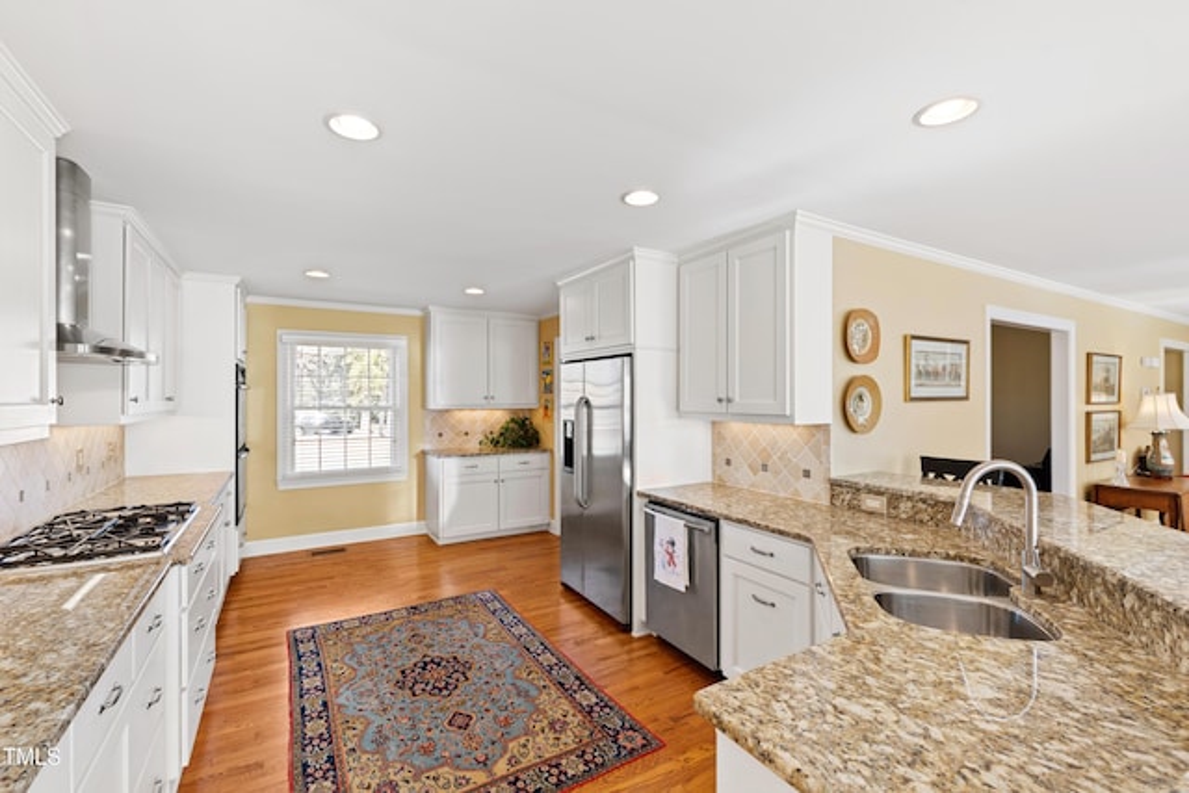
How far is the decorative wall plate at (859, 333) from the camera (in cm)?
291.4
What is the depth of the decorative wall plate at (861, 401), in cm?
292.1
